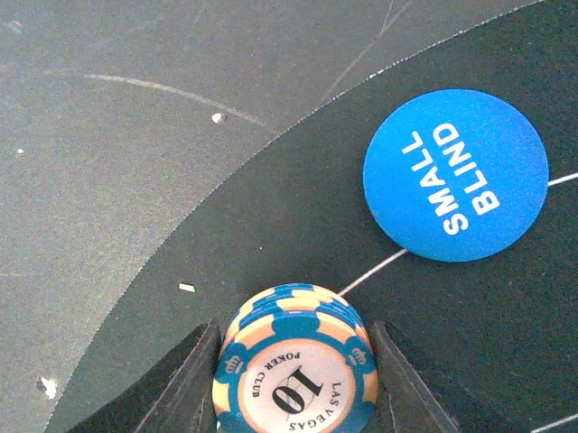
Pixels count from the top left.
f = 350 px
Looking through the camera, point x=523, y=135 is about 9 cm away.
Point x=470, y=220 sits 10 cm from the camera.
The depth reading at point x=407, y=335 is 10 cm.
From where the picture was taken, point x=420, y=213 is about 10 cm away.
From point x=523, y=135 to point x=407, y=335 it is 6 cm.
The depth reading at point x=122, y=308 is 12 cm.
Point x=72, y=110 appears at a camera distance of 13 cm.
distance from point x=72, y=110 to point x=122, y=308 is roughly 8 cm
